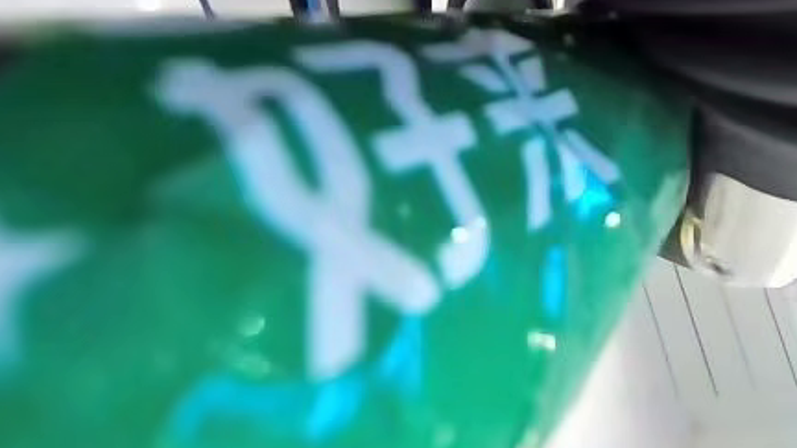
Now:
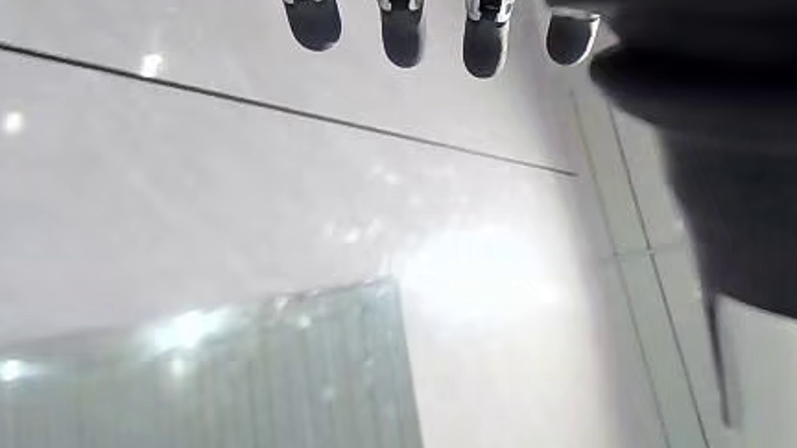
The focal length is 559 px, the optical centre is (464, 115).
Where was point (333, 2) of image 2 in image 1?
on the gripper
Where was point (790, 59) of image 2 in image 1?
on the gripper
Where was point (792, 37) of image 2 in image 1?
on the gripper
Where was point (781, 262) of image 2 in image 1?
on the gripper
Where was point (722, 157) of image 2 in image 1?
on the gripper
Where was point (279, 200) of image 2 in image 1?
hidden
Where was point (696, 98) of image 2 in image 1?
on the gripper
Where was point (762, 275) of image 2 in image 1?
on the gripper
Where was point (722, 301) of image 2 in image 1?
on the gripper
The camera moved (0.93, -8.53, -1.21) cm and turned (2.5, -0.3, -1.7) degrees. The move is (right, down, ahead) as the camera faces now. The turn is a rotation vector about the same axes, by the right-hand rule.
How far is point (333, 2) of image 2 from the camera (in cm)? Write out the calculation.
In image 1: it moves with the camera, so can't triangulate
Estimated depth ~ 16.8 cm
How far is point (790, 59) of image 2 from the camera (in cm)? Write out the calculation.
In image 1: it moves with the camera, so can't triangulate
Estimated depth ~ 5.4 cm
